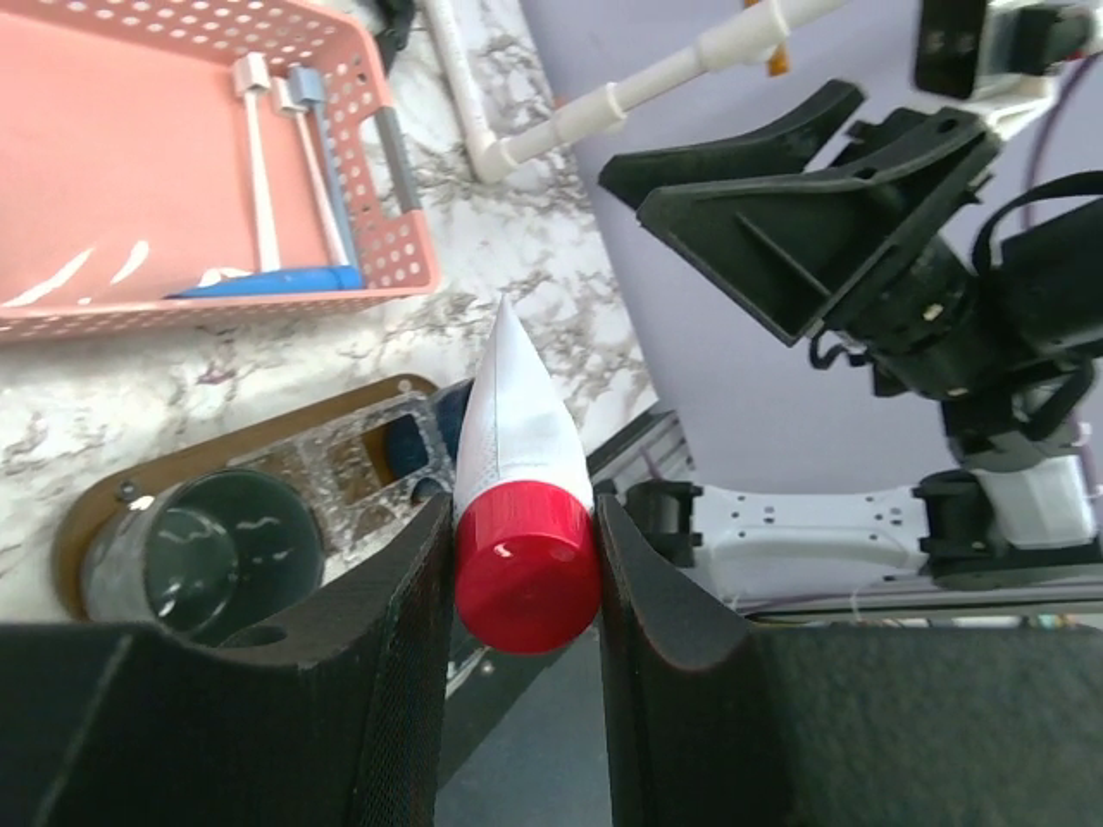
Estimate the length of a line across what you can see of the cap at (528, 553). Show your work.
True size ~ 3.2 cm
Opposite edges: (528, 481), (528, 653)
Size in the image = 653 - 481 = 172 px
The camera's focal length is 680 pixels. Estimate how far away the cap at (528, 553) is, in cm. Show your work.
Depth = focal length * true size / size in the image = 680 * 3.2 / 172 = 12.7 cm
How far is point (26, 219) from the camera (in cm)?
37.3
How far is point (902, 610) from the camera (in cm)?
84.2
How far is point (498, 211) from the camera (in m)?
0.731
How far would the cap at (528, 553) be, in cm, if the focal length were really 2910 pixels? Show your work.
Depth = focal length * true size / size in the image = 2910 * 3.2 / 172 = 54.1 cm
